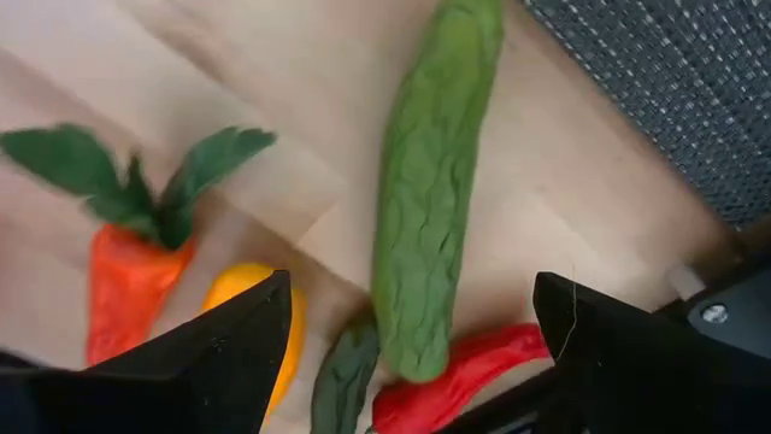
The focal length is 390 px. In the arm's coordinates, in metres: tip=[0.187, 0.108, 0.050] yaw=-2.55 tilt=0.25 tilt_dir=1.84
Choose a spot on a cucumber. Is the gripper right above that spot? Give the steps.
Cucumber: at (429, 192)
Spot straight below the gripper: (421, 219)
Gap right in the image ≈ 0.002 m
Gap up in the image ≈ 0.011 m
Image right, in the arm's axes = (cos(yaw), sin(yaw)) = (cos(-2.55), sin(-2.55)) = (-0.830, -0.558)
Image up, in the arm's axes = (-sin(yaw), cos(yaw)) = (0.558, -0.830)
Move = gap right · image right + gap up · image up = 0.002 · (-0.830, -0.558) + 0.011 · (0.558, -0.830) = (0.004, -0.010) m
Goal = tip + move = (0.187, 0.108) + (0.004, -0.010) = (0.191, 0.098) m
Distance to move = √(0.004² + (-0.010)²) = 0.011 m
Lined up (within 0.02 m)? 0.011 < 0.02, so yes
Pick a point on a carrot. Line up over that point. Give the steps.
Carrot: at (127, 283)
Spot straight below the gripper: (421, 219)
Gap right in the image ≈ -0.115 m
Gap up in the image ≈ -0.032 m
Image right, in the arm's axes = (cos(yaw), sin(yaw)) = (cos(-2.55), sin(-2.55)) = (-0.830, -0.558)
Image up, in the arm's axes = (-sin(yaw), cos(yaw)) = (0.558, -0.830)
Move = gap right · image right + gap up · image up = -0.115 · (-0.830, -0.558) + (-0.032) · (0.558, -0.830) = (0.078, 0.091) m
Goal = tip + move = (0.187, 0.108) + (0.078, 0.091) = (0.265, 0.199) m
Distance to move = √(0.078² + 0.091²) = 0.120 m
Lined up already (within 0.02 m)? 0.120 ≥ 0.02, so no
